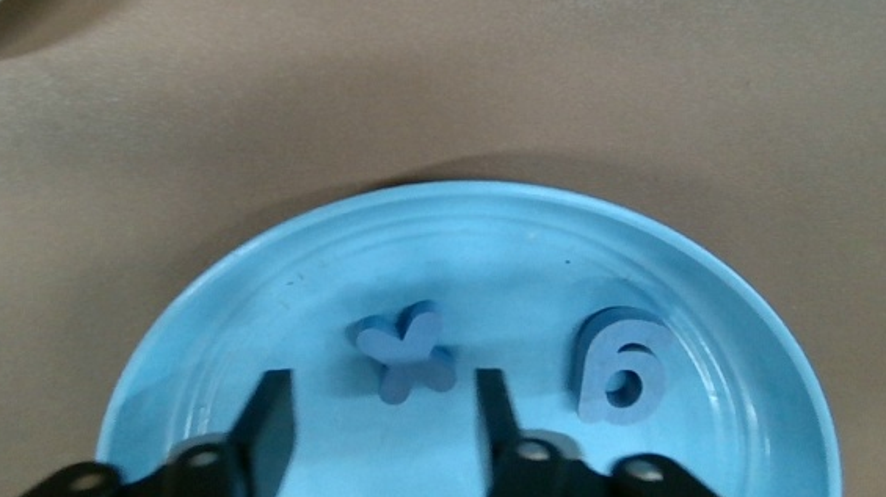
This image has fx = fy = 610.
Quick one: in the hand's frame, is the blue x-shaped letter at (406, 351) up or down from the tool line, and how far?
0.011 m up
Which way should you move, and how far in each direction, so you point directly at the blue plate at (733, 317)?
0.091 m to the right, 0.025 m up
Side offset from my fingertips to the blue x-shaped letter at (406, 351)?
0.007 m to the right
